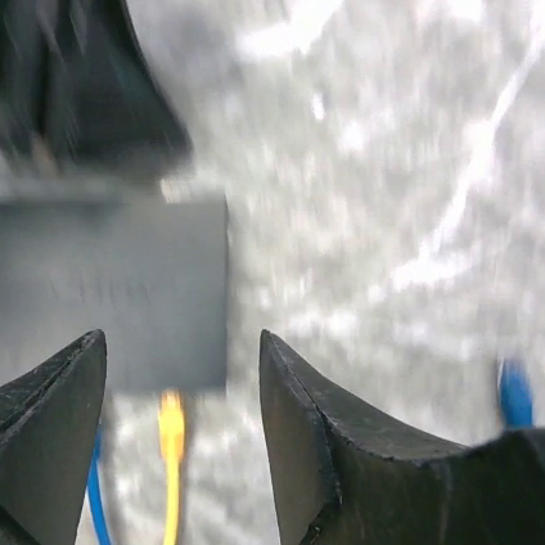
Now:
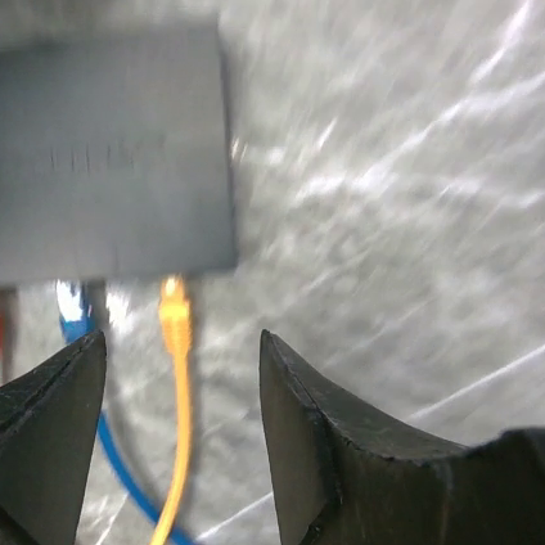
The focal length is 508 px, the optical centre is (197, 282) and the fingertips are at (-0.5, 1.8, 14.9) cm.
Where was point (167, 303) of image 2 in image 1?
[165, 410]
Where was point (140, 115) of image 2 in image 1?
[156, 257]
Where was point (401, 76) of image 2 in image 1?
[366, 242]
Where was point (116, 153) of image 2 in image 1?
[134, 286]
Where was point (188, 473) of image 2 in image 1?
out of view
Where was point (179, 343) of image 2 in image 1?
[173, 446]
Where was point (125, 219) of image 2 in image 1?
[135, 339]
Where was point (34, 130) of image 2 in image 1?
[68, 264]
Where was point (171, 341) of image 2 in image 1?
[166, 443]
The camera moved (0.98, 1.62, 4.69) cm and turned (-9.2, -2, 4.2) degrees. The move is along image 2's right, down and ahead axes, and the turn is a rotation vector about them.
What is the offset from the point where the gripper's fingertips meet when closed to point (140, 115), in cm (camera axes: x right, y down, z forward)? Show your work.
Same point in image 1: (156, 257)
Lens distortion: small
With the camera's turn undone = (156, 257) rotated by (9.2, 2, -4.2) degrees = (168, 177)
Shift in y = 177 - 115 = 62 px
Pixels from centre = 177 - 282 = -105 px
Depth = (focal length × move down - pixels from centre × move ahead) / shift = (508 × 1.62 - (-105) × 4.69) / 62 = (822.96 - (-492.45)) / 62 = 1315.41 / 62 = 21.2 cm
Right of the camera = (x - centre x) × depth / focal length = (140 - 197) × 21.2 / 508 = -2.4 cm
Down from the camera = (y - centre y) × depth / focal length = (115 - 282) × 21.2 / 508 = -7.0 cm
From the fingertips = (right, down, depth) - fingertips = (-2.4, -7.0, 21.2) - (-0.5, 1.8, 14.9) = (-1.9, -8.8, 6.3) cm
Between the fingers? no
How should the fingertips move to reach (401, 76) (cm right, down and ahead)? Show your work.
Same point in image 1: (366, 242)
Lens distortion: small
With the camera's turn undone = (366, 242) rotated by (9.2, 2, -4.2) degrees = (384, 144)
Shift in y = 144 - 76 = 68 px
Pixels from centre = 144 - 282 = -138 px
Depth = (focal length × move down - pixels from centre × move ahead) / shift = (508 × 1.62 - (-138) × 4.69) / 68 = (822.96 - (-647.22)) / 68 = 1470.18 / 68 = 21.6 cm
Right of the camera ≈ 8.8 cm
Down from the camera ≈ -8.9 cm
From the fingertips = (right, down, depth) - fingertips = (8.8, -8.9, 21.6) - (-0.5, 1.8, 14.9) = (9.3, -10.7, 6.7) cm
Between the fingers? no
